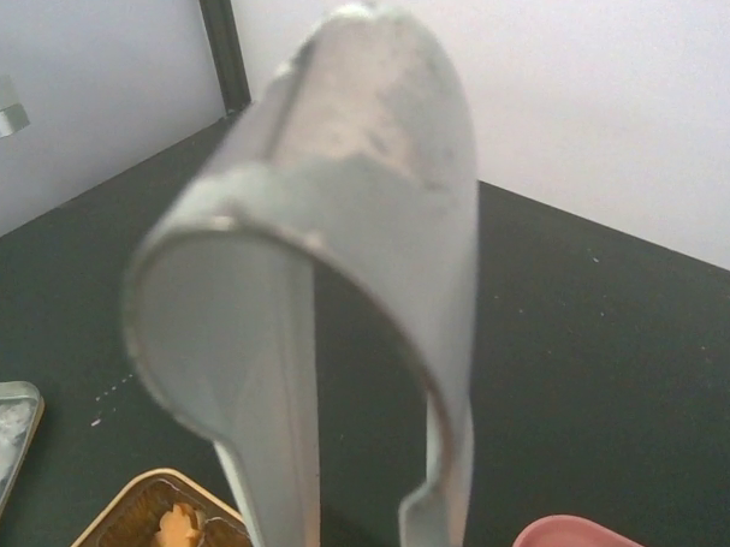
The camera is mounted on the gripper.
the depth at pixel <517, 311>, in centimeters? 40.6 centimetres.
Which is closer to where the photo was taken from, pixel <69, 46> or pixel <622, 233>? Pixel <622, 233>.
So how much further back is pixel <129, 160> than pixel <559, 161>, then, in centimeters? 17.9 centimetres.
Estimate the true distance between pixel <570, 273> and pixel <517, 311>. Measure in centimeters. 6.6 centimetres.
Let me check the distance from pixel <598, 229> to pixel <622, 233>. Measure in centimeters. 2.0 centimetres.
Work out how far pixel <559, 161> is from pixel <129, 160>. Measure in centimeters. 52.4 centimetres.
